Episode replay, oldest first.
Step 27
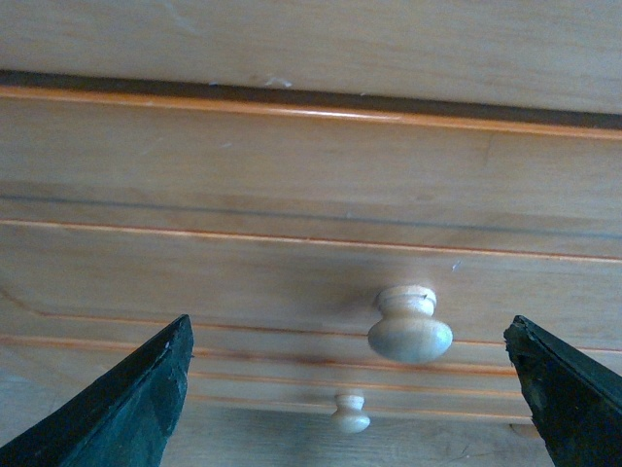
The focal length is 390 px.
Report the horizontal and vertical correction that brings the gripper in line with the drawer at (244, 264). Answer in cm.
2.7 centimetres to the left / 0.9 centimetres up
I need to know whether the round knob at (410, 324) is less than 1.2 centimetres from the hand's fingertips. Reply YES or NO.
NO
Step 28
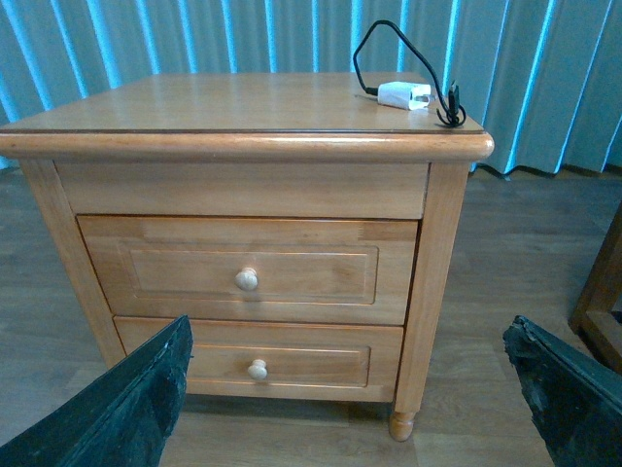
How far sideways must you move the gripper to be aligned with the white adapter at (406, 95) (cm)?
9.0 centimetres to the right
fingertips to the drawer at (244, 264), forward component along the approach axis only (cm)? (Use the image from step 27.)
1.5 centimetres
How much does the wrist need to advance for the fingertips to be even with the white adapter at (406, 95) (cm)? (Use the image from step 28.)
35.4 centimetres
